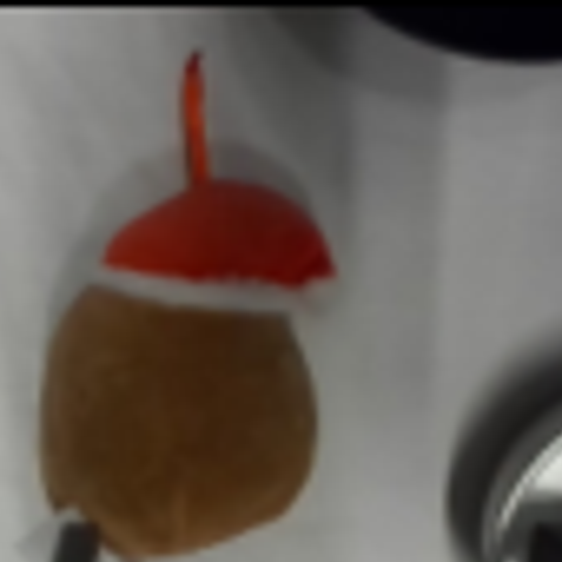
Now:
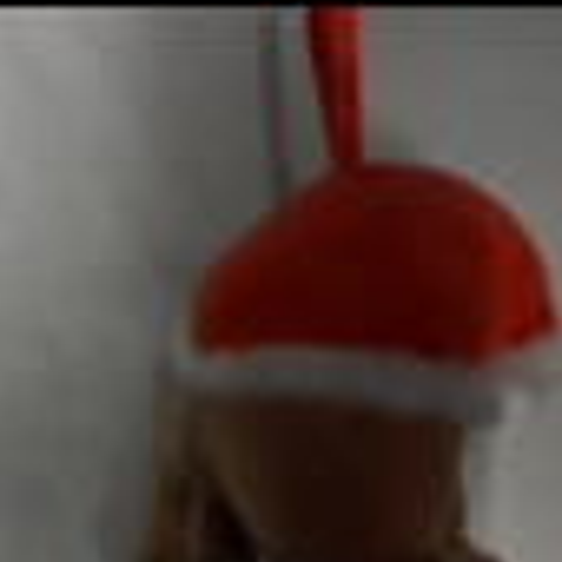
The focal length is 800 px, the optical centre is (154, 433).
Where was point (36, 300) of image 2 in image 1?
[33, 251]
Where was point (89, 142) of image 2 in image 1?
[72, 144]
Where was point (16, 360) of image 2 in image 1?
[19, 291]
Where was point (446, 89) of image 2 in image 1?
[317, 119]
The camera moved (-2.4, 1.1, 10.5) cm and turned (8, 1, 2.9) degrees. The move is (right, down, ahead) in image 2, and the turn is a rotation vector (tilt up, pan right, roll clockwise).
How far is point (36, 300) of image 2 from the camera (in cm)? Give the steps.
In image 1: (33, 251)
Lens distortion: small
Corrected for the turn = (33, 251) rotated by (-8, -1, -2.9) degrees = (15, 372)
Parallax in y = 372 - 300 = 72 px
Pixels from centre = 372 - 433 = -61 px
Depth = (focal length × move down - pixels from centre × move ahead) / parallax = (800 × 1.1 - (-61) × 10.5) / 72 = (880 - (-640.5)) / 72 = 1520.5 / 72 = 21.1 cm
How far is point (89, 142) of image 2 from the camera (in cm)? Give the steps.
In image 1: (72, 144)
Lens distortion: small
Corrected for the turn = (72, 144) rotated by (-8, -1, -2.9) degrees = (50, 269)
Parallax in y = 269 - 142 = 127 px
Pixels from centre = 269 - 433 = -164 px
Depth = (focal length × move down - pixels from centre × move ahead) / parallax = (800 × 1.1 - (-164) × 10.5) / 127 = (880 - (-1722)) / 127 = 2602 / 127 = 20.5 cm
